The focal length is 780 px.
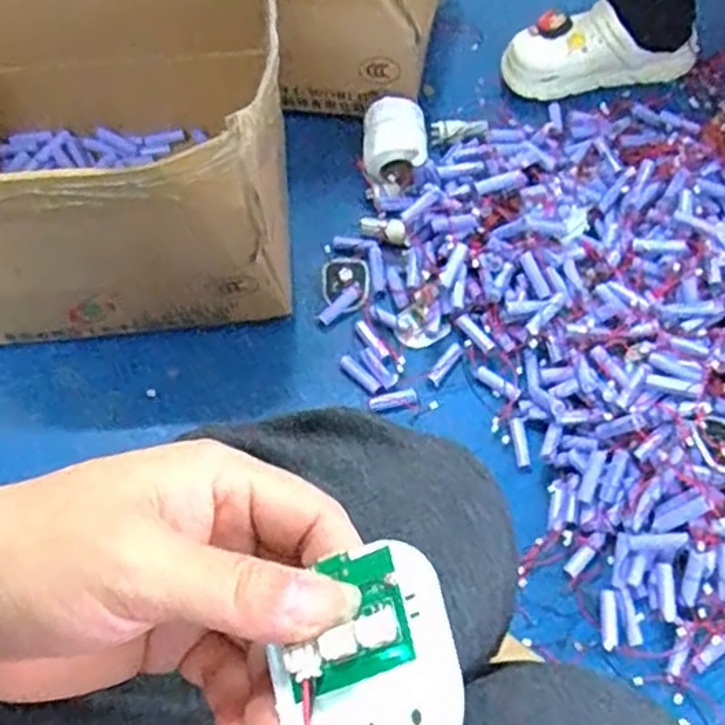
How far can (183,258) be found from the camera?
0.70 metres

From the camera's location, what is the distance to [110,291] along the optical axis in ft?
2.43

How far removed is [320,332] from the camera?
33.34 inches

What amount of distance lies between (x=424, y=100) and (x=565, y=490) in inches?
19.80

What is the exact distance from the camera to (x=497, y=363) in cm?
80.3

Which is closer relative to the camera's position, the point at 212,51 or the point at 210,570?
the point at 210,570

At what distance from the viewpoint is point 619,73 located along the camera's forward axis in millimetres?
965

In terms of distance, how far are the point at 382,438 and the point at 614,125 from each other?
734mm

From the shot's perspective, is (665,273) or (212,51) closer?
(665,273)

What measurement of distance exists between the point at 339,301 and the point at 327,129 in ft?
0.78

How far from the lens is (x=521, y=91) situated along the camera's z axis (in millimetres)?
970

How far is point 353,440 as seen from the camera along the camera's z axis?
1.057ft

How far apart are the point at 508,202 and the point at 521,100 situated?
0.709 ft

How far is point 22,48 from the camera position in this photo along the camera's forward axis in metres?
0.83

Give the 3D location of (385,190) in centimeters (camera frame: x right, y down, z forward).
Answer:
(2.6, -19.4, 88.2)

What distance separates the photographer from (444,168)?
875 mm

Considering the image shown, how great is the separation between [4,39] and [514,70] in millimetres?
574

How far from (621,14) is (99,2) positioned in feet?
1.92

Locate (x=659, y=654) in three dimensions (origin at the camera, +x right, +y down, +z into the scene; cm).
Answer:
(26.0, 25.5, 66.8)

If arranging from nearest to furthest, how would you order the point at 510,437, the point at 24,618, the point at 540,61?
the point at 24,618
the point at 510,437
the point at 540,61

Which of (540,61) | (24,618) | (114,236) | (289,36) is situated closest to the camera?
(24,618)

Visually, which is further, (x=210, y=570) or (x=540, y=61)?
(x=540, y=61)

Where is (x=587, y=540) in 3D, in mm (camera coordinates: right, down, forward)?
(209, 166, 716)
